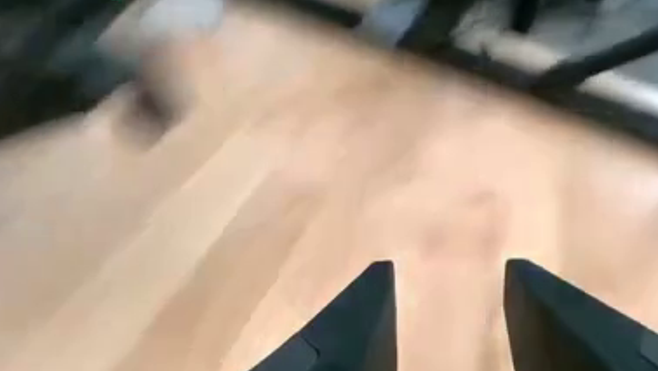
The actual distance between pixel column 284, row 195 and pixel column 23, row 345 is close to 19 cm.
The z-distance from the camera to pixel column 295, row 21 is 67 cm.
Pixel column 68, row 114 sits 29 cm from the camera.
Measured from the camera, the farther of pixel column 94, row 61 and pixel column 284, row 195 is pixel column 284, row 195.
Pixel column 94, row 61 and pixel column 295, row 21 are 46 cm apart.
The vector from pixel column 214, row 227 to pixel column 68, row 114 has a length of 13 cm.
